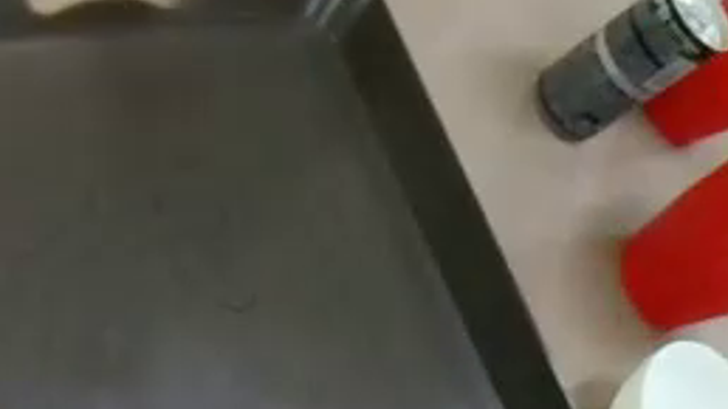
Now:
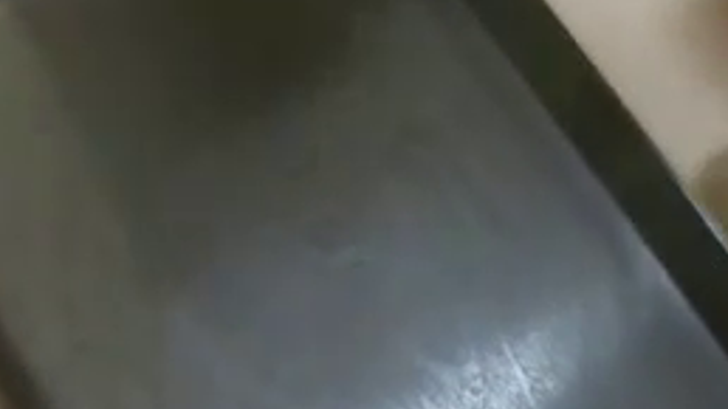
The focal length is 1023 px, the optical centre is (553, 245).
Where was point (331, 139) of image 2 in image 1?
[269, 287]
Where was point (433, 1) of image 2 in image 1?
[373, 178]
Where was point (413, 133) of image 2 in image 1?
[340, 301]
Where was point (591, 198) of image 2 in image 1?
[483, 400]
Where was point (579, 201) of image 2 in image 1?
[474, 400]
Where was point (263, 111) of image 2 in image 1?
[212, 241]
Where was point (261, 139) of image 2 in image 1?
[206, 268]
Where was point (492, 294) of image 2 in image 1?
out of view
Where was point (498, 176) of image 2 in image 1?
[408, 360]
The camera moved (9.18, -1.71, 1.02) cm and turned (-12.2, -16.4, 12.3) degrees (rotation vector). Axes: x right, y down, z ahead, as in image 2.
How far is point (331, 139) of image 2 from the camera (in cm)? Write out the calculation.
Same point in image 1: (269, 287)
Lens distortion: too large to triangulate
Depth ≈ 41.8 cm
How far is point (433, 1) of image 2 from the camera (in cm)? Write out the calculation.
Same point in image 1: (373, 178)
Lens distortion: small
Without the rotation = (373, 178) rotated by (12.2, 16.4, -12.3) degrees = (631, -35)
Shift in x = 631 − 433 = 198 px
Pixels from centre = 631 − 553 = 78 px
Depth = (focal length × move right − pixels from centre × move ahead) / shift = (1023 × 9.18 − 78 × 1.02) / 198 = (9391.14 − 79.56) / 198 = 9311.58 / 198 = 47.0 cm
